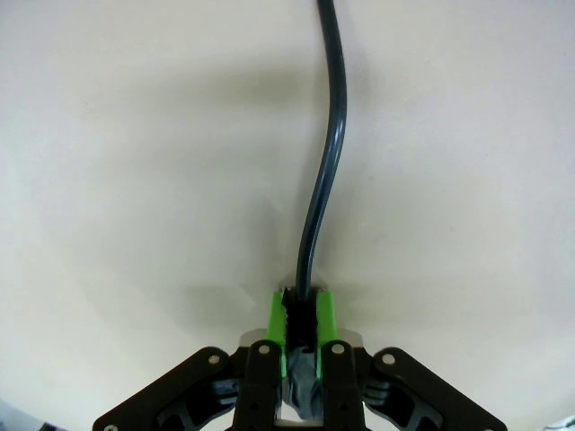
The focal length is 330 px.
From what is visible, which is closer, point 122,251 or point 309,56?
point 309,56

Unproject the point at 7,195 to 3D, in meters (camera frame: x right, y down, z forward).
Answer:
(-0.178, -0.018, 0.150)

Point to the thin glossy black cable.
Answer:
[327,152]

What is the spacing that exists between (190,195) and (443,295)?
0.447ft

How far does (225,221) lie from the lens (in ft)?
0.48

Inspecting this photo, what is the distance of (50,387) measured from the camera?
0.22 metres

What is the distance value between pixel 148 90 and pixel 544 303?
0.25 meters

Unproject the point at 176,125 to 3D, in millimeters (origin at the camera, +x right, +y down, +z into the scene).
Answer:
(-49, -43, 132)

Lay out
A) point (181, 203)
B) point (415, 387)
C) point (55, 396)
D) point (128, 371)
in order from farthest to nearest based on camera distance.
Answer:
point (55, 396) → point (128, 371) → point (181, 203) → point (415, 387)

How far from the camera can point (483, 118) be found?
0.401 feet

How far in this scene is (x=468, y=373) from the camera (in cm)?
17.5

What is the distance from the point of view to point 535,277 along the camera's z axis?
0.486ft

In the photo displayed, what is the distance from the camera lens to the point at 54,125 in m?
0.13

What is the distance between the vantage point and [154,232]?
0.15 metres

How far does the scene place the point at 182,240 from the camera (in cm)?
15.2

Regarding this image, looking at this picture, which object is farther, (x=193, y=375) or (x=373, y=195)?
(x=373, y=195)

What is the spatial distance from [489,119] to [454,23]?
46 millimetres
